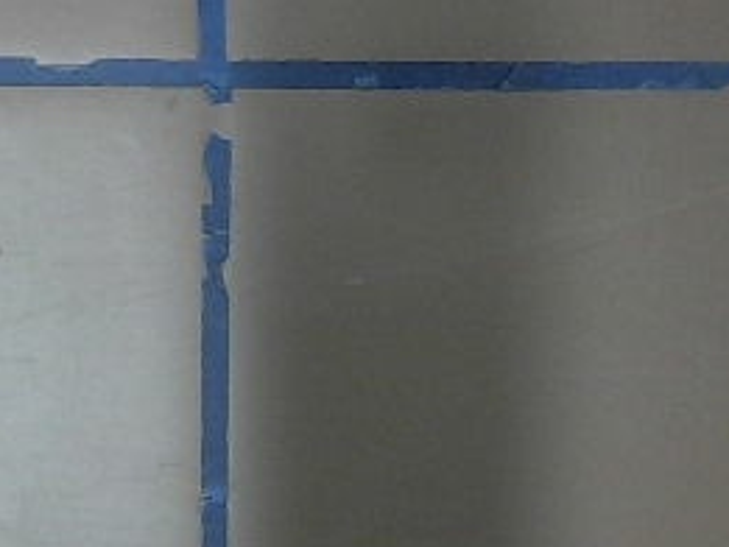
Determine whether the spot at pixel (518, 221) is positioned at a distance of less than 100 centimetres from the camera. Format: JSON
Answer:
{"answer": true}
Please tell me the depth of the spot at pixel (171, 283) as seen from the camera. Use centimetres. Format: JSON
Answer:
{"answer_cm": 46.9}
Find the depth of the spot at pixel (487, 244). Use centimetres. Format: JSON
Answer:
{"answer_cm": 47.9}
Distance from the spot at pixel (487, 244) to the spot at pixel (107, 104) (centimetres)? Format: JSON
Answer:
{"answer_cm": 14.6}
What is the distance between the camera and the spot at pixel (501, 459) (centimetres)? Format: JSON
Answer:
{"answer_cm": 49.7}
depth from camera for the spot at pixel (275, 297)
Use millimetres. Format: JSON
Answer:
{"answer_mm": 474}
